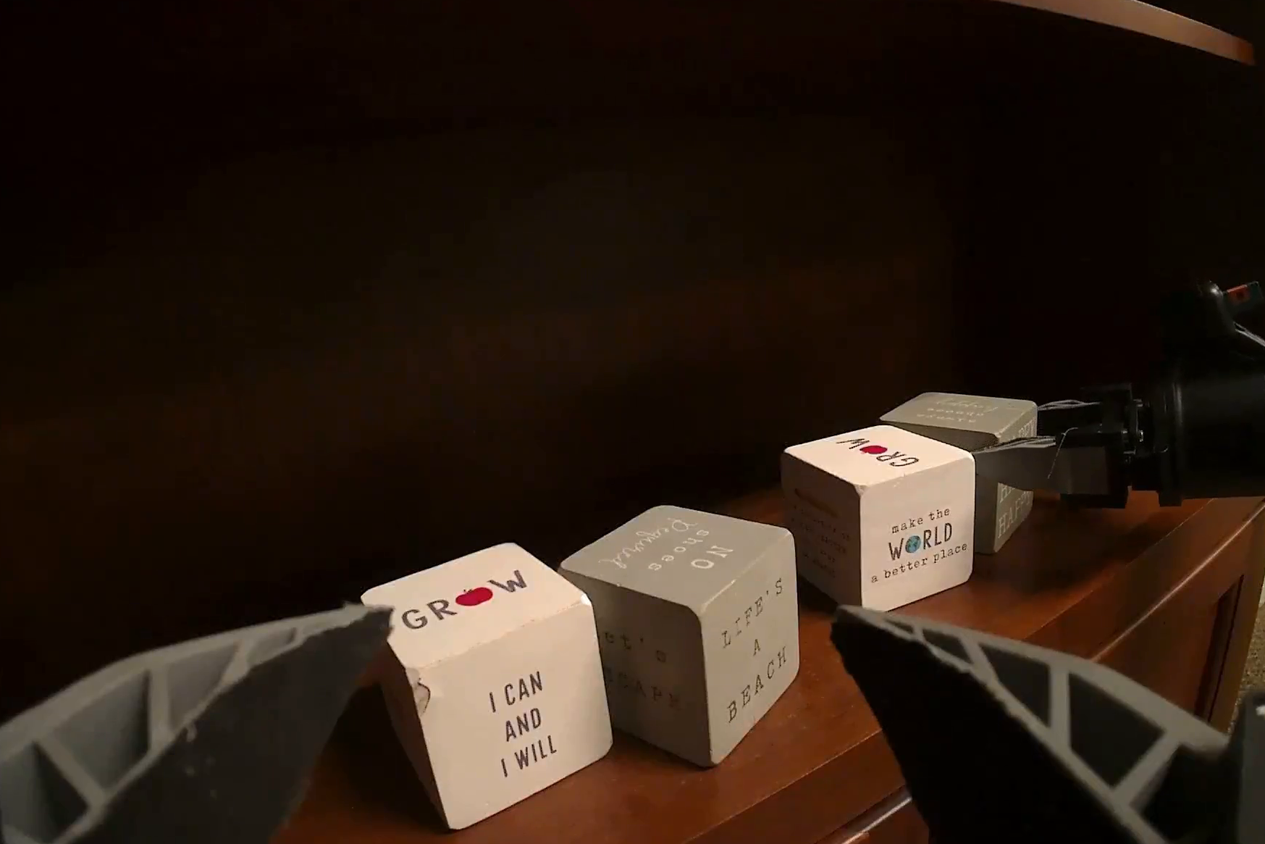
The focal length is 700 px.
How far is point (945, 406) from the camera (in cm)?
43.9
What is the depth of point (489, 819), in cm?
26.2
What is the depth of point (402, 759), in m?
0.300
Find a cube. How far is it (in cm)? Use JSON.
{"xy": [689, 592], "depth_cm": 26.8}
